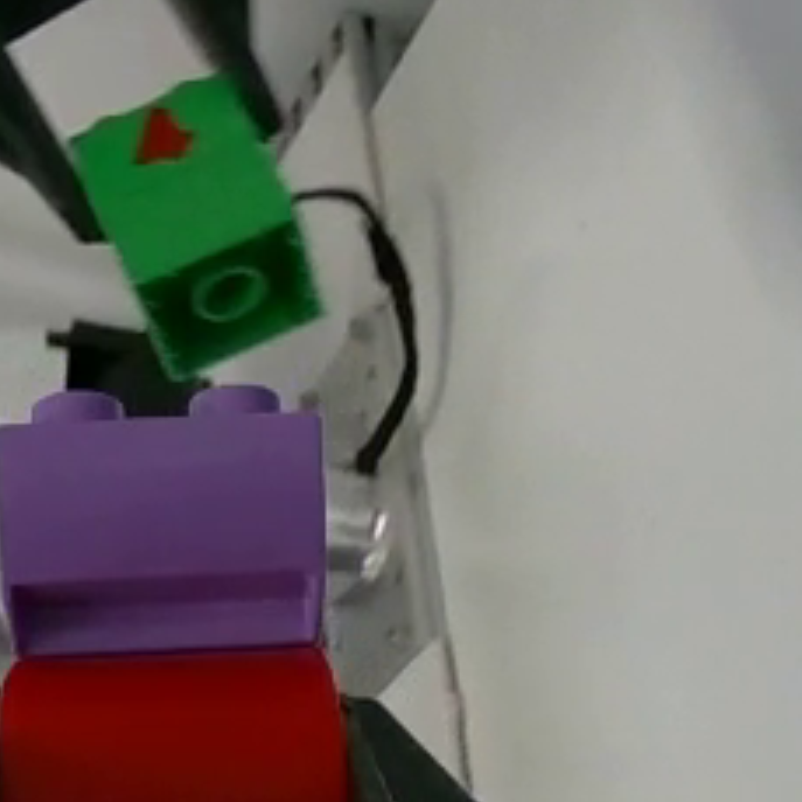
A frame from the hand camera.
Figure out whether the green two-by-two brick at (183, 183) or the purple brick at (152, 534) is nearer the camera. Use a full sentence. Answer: Looking at the purple brick at (152, 534) and the green two-by-two brick at (183, 183), what sits nearer the lens is the purple brick.
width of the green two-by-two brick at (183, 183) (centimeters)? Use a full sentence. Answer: The green two-by-two brick at (183, 183) has a width of 3.1 centimeters.
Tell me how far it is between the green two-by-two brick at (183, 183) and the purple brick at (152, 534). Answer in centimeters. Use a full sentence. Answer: As the crow flies, the green two-by-two brick at (183, 183) to the purple brick at (152, 534) is 12.5 centimeters.
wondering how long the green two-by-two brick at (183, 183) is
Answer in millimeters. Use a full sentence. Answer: The real-world length of the green two-by-two brick at (183, 183) comes to approximately 47 millimeters.
